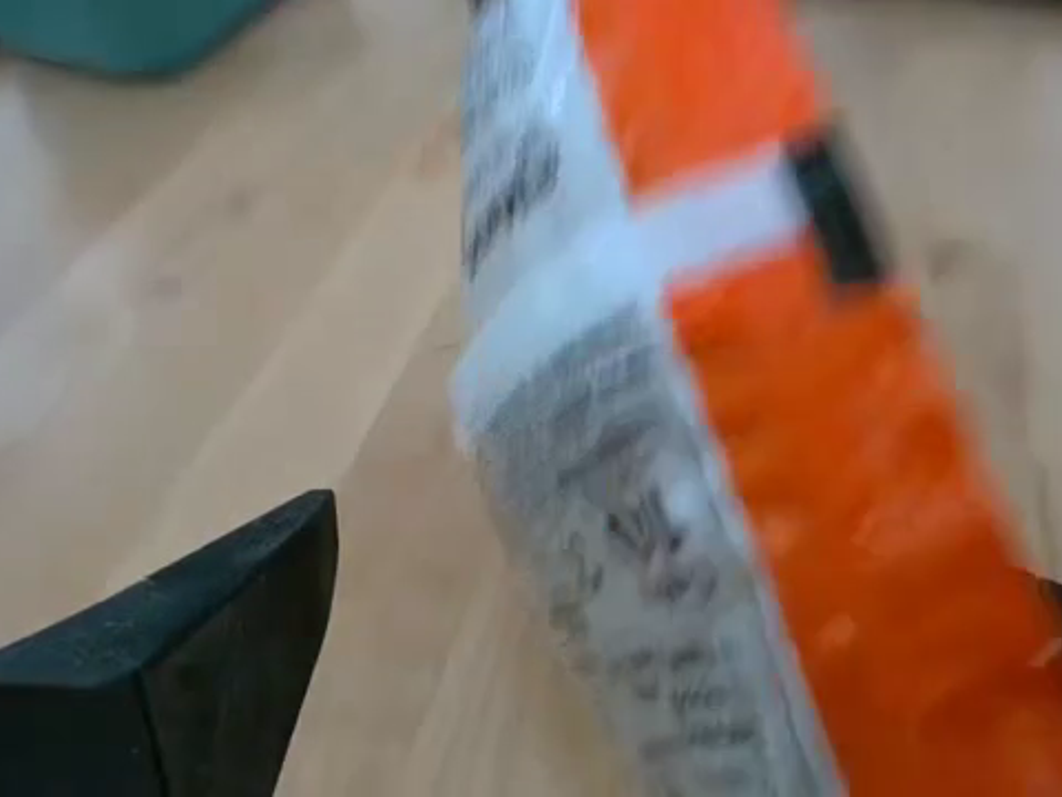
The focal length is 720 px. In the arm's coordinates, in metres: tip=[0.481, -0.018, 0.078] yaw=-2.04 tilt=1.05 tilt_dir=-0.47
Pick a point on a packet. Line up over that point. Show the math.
Packet: pixel (740, 443)
Spot straight below the gripper: (567, 531)
Offset right in the picture ≈ 0.010 m
Offset up in the picture ≈ -0.023 m (measured parallel to the ground, though from here the point appears above the landing spot)
Picture right, in the arm's axes = (cos(yaw), sin(yaw)) = (cos(-2.04), sin(-2.04)) = (-0.452, -0.892)
Picture up, in the arm's axes = (-sin(yaw), cos(yaw)) = (0.892, -0.452)
Move = offset right * picture right + offset up * picture up = 0.010 * (-0.452, -0.892) + (-0.023) * (0.892, -0.452) = (-0.025, 0.001) m
Goal = tip + move = (0.481, -0.018) + (-0.025, 0.001) = (0.456, -0.017) m
Distance to move = sqrt((-0.025)^2 + 0.001^2) = 0.025 m
Lined up before the move (within 0.02 m)? 0.025 >= 0.02, so no
